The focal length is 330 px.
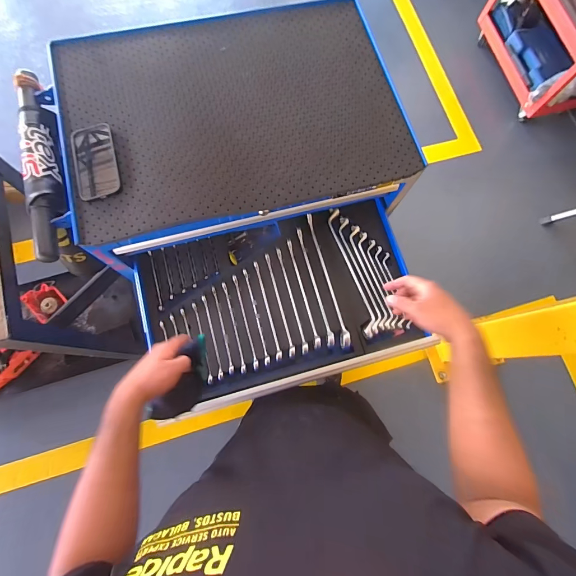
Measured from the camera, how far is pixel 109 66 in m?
0.677

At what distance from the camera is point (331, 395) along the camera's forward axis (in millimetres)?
762

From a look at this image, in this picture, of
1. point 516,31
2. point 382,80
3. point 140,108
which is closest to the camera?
point 140,108

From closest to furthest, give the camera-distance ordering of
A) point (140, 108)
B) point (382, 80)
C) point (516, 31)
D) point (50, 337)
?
1. point (140, 108)
2. point (382, 80)
3. point (50, 337)
4. point (516, 31)

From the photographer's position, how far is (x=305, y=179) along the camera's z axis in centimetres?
64.3

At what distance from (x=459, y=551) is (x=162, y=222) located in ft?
1.890

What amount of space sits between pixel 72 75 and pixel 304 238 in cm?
57.9

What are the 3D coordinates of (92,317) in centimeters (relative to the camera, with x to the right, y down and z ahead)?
(-85.7, 13.2, 145.2)

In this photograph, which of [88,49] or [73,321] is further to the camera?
[73,321]

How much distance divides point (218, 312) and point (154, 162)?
32.2 centimetres

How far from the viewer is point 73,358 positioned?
1429 mm

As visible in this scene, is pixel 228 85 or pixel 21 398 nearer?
pixel 228 85

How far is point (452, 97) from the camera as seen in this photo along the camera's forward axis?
1849 millimetres

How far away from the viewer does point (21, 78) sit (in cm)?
68.8

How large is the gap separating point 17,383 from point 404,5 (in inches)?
114.23

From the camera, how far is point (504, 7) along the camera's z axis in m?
1.859

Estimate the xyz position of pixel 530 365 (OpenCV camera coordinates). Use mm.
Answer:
(1174, 375, 1599)

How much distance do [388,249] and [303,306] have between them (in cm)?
25.2

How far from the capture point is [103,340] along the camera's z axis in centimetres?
147.6

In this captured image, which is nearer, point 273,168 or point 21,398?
point 273,168

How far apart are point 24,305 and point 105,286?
12.47 inches

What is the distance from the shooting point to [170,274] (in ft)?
2.435

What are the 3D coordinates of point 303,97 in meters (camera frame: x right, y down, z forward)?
(0.033, -0.400, 0.694)
